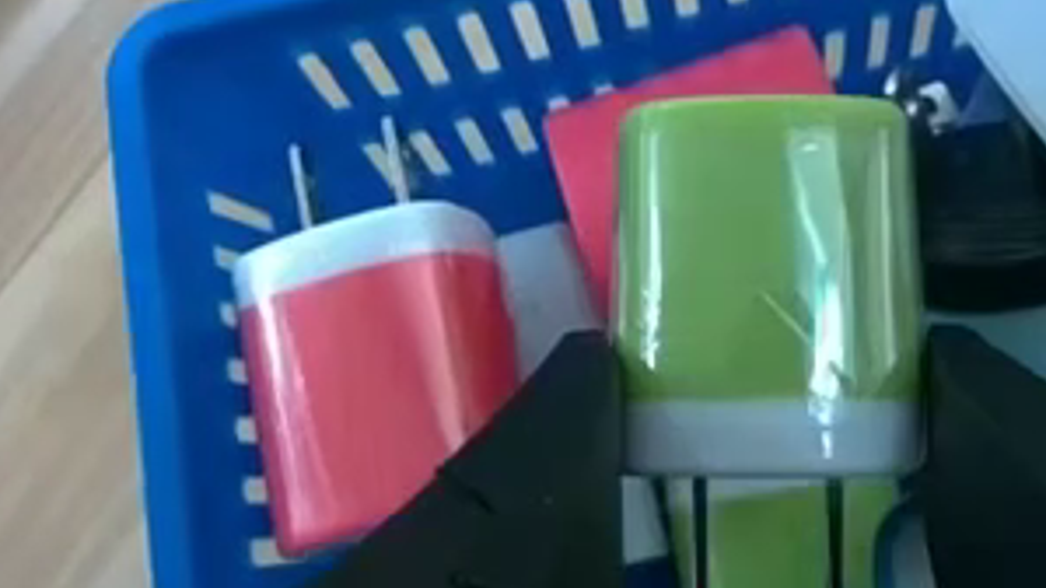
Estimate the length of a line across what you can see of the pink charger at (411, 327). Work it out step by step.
Physical size ≈ 2.7 cm
Edge pixels: (246, 355), (505, 312)
Size in the image = √((505 − 246)² + (355 − 312)²) = 263 px
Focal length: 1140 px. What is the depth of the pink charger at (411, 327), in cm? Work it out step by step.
Depth = focal length × physical size ÷ size in the image = 1140 × 2.7 ÷ 263 = 11.7 cm
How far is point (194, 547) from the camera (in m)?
0.109
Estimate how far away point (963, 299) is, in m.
0.123
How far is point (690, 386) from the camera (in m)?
0.094
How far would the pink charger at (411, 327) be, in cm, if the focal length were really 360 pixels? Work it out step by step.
Depth = focal length × physical size ÷ size in the image = 360 × 2.7 ÷ 263 = 3.7 cm
